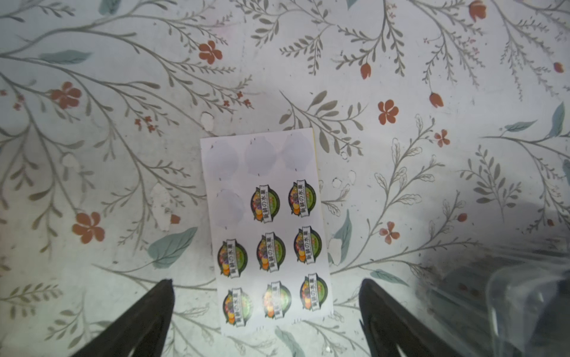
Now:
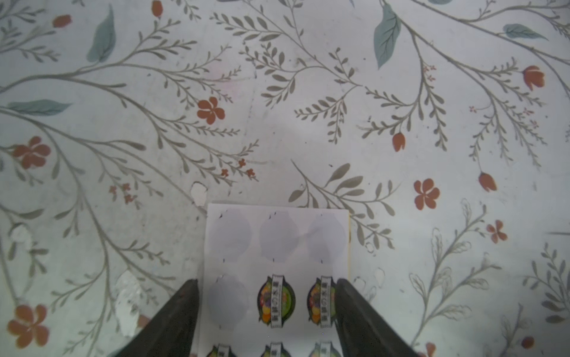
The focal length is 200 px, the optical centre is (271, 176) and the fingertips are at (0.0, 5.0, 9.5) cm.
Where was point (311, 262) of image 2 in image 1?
[288, 171]
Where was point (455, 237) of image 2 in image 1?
[410, 144]
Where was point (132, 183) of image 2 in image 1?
[152, 115]
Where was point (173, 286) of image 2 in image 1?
[194, 192]
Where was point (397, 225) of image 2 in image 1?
[365, 137]
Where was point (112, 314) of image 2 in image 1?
[150, 215]
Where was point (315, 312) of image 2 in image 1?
[296, 207]
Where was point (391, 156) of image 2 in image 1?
[360, 82]
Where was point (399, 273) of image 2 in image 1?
[367, 173]
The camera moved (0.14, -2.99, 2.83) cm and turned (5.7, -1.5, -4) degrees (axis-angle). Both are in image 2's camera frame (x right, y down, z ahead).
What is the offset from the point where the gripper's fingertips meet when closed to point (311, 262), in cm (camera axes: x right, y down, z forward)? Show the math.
In image 1: (288, 171)
Lens distortion: small, but non-square pixels can throw off triangulation
Estimated depth ≈ 9.7 cm
Right of the camera ≈ 2.0 cm
Down from the camera ≈ 3.9 cm
Offset = (right, down, depth) - fingertips = (2.0, 3.9, 9.7) - (0.0, 5.0, 9.5) = (2.0, -1.1, 0.2) cm
Between the fingers? maybe
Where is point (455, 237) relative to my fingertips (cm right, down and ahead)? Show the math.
In image 1: (410, 144)
Lens distortion: small, but non-square pixels can throw off triangulation
Estimated depth ≈ 10.3 cm
Right of the camera ≈ 9.6 cm
Down from the camera ≈ 3.0 cm
Offset = (right, down, depth) - fingertips = (9.6, 3.0, 10.3) - (0.0, 5.0, 9.5) = (9.6, -2.0, 0.8) cm
Between the fingers? no
